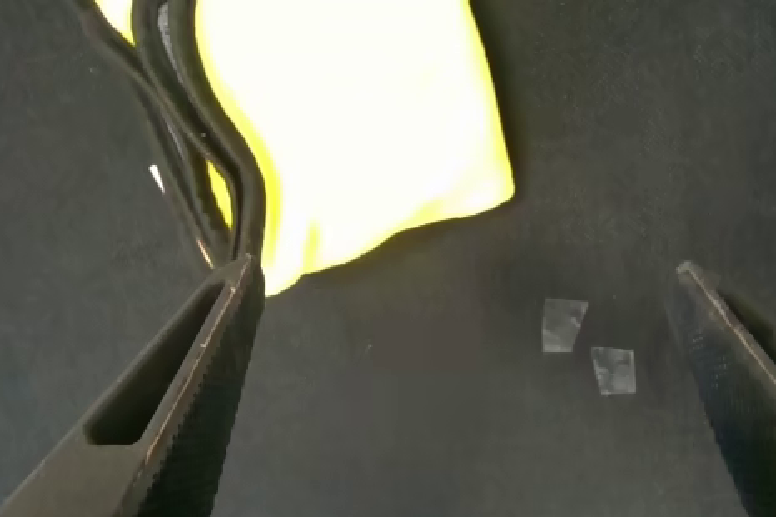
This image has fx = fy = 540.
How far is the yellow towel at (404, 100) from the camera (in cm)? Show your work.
True size ~ 9.9 cm
Endpoints: (248, 144), (490, 77)
Apparent size = sqrt((490 - 248)**2 + (144 - 77)**2) = 251 px
Distance = focal length * true size / apparent size = 540 * 9.9 / 251 = 21.3 cm
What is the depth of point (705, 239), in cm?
25.0
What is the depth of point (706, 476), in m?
0.28
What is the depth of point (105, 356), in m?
0.31
